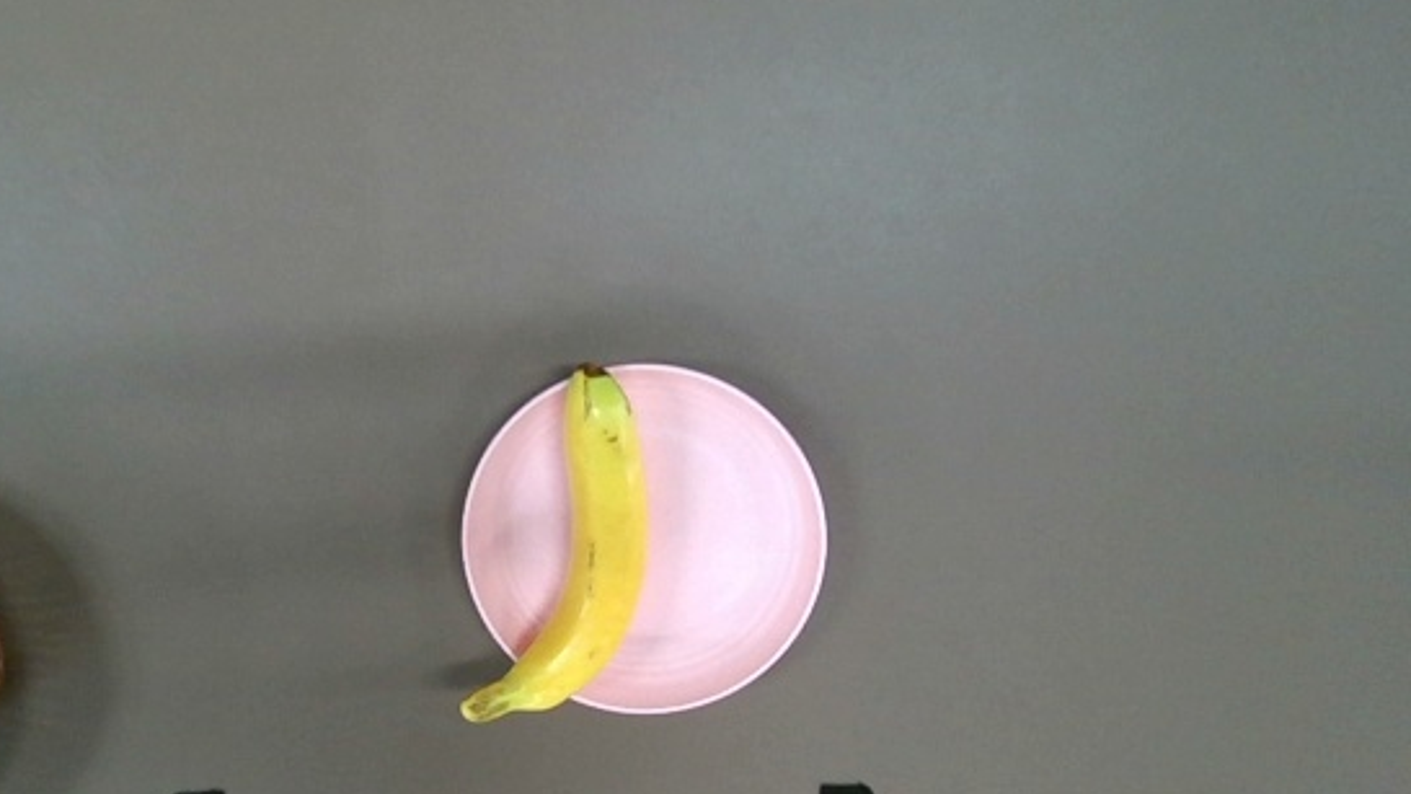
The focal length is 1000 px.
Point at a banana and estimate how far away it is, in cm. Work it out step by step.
Location: (580, 637)
Edge pixels: (530, 710), (630, 411)
Span in pixels = √((630 - 530)² + (710 - 411)²) = 315 px
True span ≈ 16.9 cm
Depth = focal length × true span / span in pixels = 1000 × 16.9 / 315 = 53.7 cm
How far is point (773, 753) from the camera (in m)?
0.585
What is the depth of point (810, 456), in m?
0.548
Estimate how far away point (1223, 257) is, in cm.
51.3
